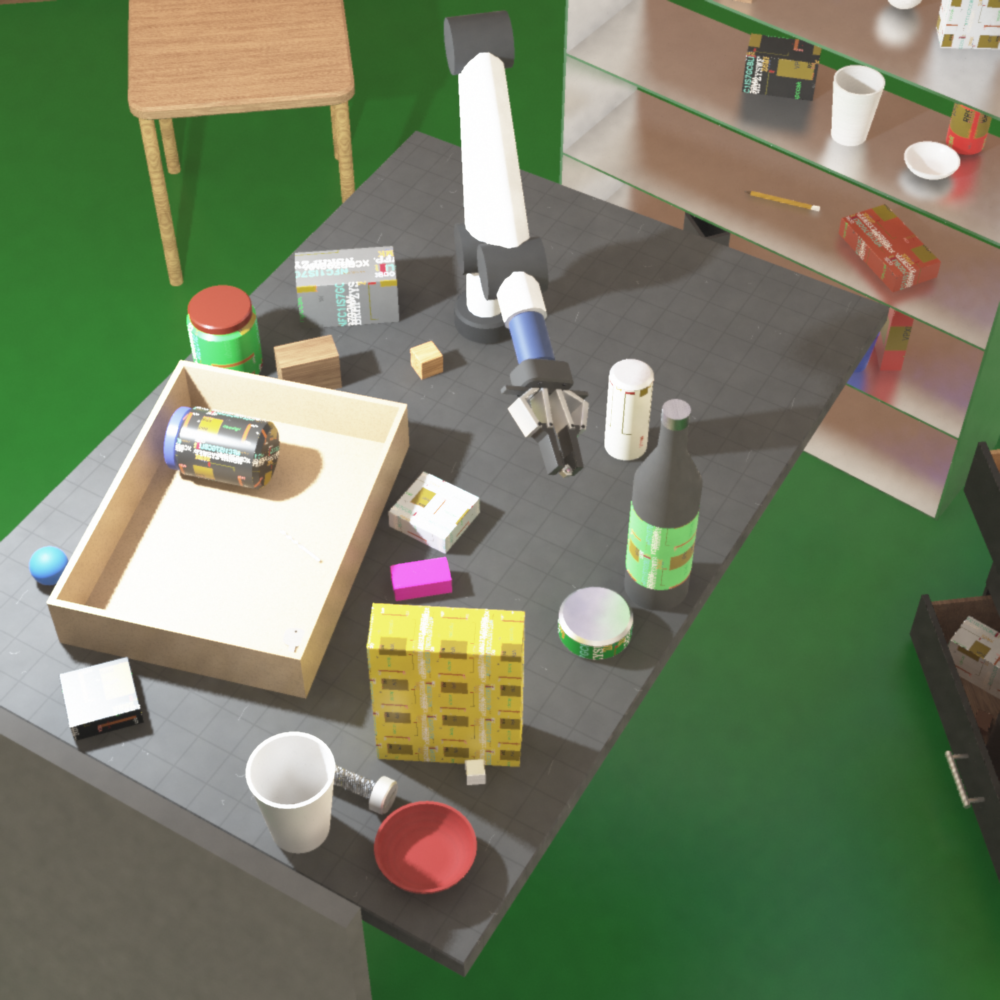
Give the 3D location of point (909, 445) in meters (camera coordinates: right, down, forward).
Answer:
(0.800, -0.106, 3.359)

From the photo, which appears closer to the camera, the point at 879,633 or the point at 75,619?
the point at 75,619

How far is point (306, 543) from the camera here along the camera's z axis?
6.814 ft

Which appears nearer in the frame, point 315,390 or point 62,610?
point 62,610

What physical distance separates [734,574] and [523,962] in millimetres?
859

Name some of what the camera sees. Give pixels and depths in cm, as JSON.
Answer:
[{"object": "block", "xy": [427, 360], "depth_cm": 224.2}]

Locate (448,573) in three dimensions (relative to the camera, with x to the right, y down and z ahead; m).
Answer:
(-0.060, 0.086, 2.018)

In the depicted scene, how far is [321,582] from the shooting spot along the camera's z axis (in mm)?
2038

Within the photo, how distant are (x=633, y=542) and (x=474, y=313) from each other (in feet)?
1.601

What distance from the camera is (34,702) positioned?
1.929 meters

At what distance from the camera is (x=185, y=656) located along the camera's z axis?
1.934 metres

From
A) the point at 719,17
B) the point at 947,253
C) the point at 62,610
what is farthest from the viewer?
the point at 719,17

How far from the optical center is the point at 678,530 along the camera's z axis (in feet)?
6.256

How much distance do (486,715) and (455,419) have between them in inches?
20.89

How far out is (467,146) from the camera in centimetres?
211.1

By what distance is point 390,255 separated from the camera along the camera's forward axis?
7.574 ft

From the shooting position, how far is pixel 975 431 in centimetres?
314.0

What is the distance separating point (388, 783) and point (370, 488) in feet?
1.263
